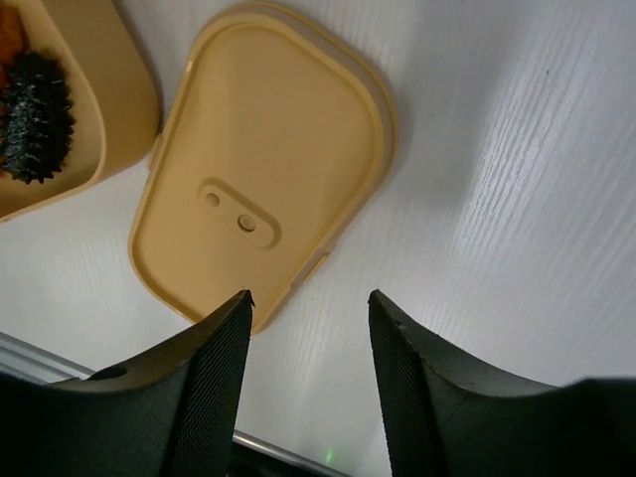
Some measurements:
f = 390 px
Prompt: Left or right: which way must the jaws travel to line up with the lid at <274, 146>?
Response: left

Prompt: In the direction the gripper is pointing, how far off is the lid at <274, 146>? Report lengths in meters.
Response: 0.07

